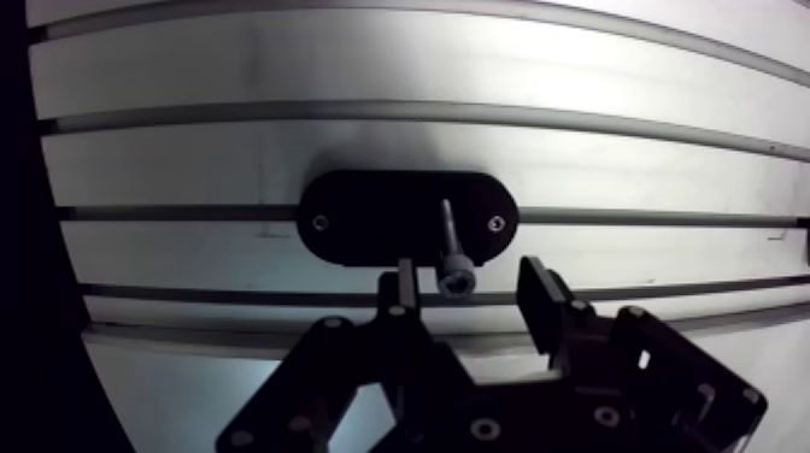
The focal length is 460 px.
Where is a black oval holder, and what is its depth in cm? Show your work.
Position in the image: (361, 219)
Endpoints: (296, 217), (518, 221)
Size in pixels = sqrt((518 - 296)**2 + (221 - 217)**2) = 222 px
Physical size ~ 10.4 cm
Distance from the camera = focal length * physical size / size in pixels = 460 * 10.4 / 222 = 21.5 cm
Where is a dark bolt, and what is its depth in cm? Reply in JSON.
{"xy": [455, 271], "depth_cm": 17.3}
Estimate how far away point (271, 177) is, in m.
0.211
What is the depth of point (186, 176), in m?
0.208
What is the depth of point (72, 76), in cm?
18.1
